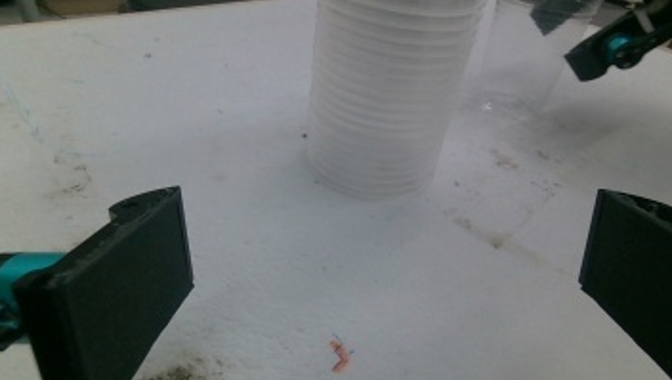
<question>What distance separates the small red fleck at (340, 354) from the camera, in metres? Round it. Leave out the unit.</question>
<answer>0.13</answer>
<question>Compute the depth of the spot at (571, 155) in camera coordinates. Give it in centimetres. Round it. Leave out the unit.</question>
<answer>26</answer>
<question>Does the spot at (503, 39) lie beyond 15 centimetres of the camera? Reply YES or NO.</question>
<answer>YES.</answer>
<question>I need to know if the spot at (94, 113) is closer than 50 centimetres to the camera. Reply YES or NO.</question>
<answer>YES.</answer>
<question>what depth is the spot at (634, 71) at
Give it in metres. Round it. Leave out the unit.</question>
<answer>0.42</answer>
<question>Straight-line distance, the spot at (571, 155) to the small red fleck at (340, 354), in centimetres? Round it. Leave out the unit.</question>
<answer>21</answer>
